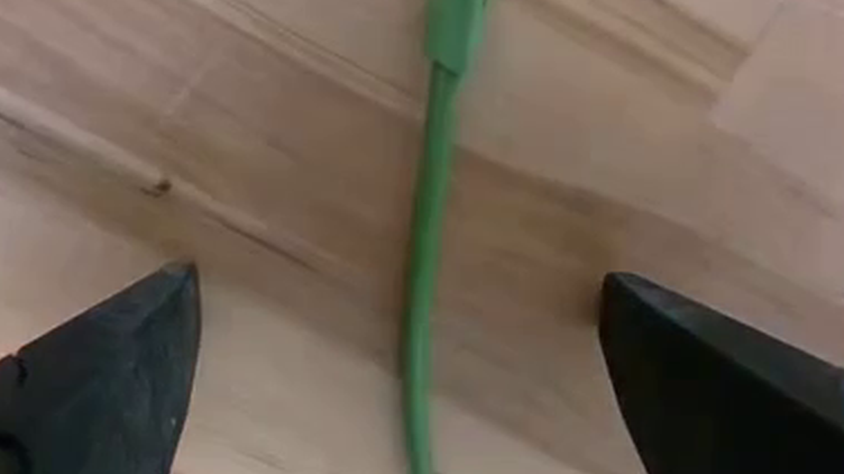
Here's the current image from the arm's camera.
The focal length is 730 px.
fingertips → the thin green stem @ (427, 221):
0.5 inches.
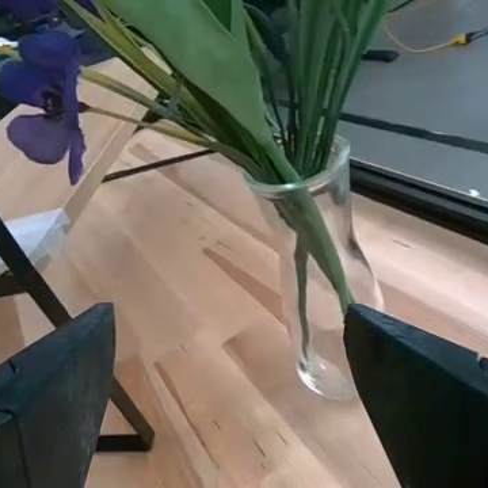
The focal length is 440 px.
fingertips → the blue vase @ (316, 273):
4.2 inches.
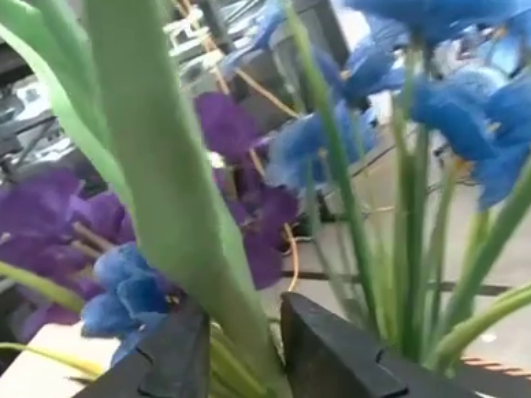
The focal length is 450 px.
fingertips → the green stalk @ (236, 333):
0.6 inches.
